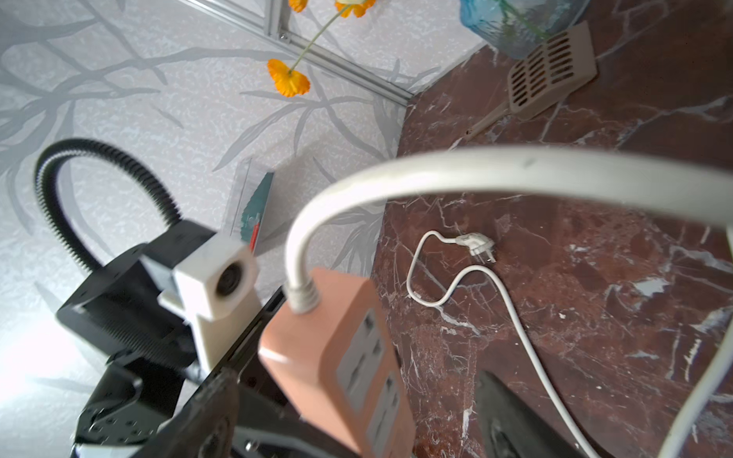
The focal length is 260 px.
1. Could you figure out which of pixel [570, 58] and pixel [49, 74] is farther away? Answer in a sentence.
Between pixel [570, 58] and pixel [49, 74], the greater distance from the camera belongs to pixel [49, 74].
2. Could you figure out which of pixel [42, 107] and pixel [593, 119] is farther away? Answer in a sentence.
Between pixel [42, 107] and pixel [593, 119], the greater distance from the camera belongs to pixel [42, 107].
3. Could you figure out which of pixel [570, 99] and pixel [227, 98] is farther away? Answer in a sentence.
Between pixel [570, 99] and pixel [227, 98], the greater distance from the camera belongs to pixel [227, 98].
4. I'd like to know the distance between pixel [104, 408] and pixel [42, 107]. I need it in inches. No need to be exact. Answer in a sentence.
The distance from pixel [104, 408] to pixel [42, 107] is 26 inches.
